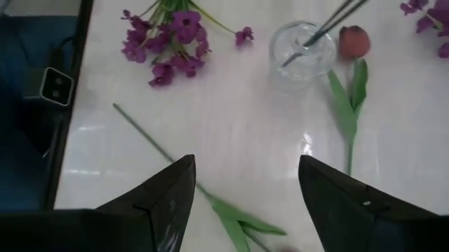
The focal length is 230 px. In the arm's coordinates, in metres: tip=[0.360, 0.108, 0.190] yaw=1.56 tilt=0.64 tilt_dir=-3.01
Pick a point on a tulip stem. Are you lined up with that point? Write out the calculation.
Tulip stem: pixel (165, 156)
Where the gripper would land if it went straight down: (251, 181)
Gap right in the image ~ -0.113 m
Gap up in the image ~ 0.032 m
Image right, in the arm's axes = (cos(yaw), sin(yaw)) = (cos(1.56), sin(1.56)) = (0.011, 1.000)
Image up, in the arm's axes = (-sin(yaw), cos(yaw)) = (-1.000, 0.011)
Move = gap right * image right + gap up * image up = -0.113 * (0.011, 1.000) + 0.032 * (-1.000, 0.011) = (-0.033, -0.113) m
New position = tip + move = (0.360, 0.108) + (-0.033, -0.113) = (0.327, -0.005) m
Length of the move = sqrt((-0.033)**2 + (-0.113)**2) = 0.118 m
Lined up (within 0.02 m)? 0.118 >= 0.02, so no
